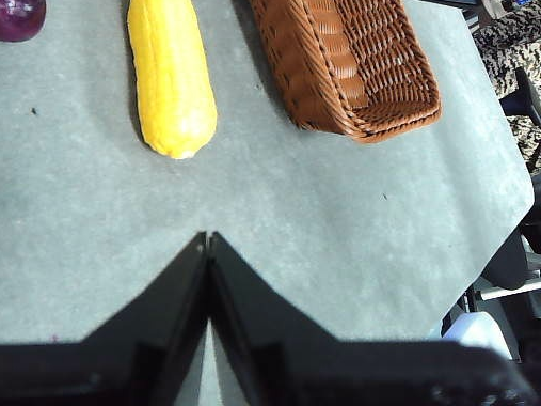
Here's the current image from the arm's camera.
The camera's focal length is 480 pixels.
how far forward must the claw go to be level with the basket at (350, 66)
In millimetres, please. Answer in JSON.
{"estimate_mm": 372}

The yellow corn cob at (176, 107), left or right of the fingertips, and how much in millimetres? Answer in JSON. Positive means right.
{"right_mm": -17}

Compute the depth of the yellow corn cob in camera coordinates. In millimetres, please. Answer in JSON.
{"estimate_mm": 273}

Need the left-right offset of the basket wrt the fingertips. In millimetres, please. Answer in JSON. Use signs: + is right.
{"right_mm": 144}

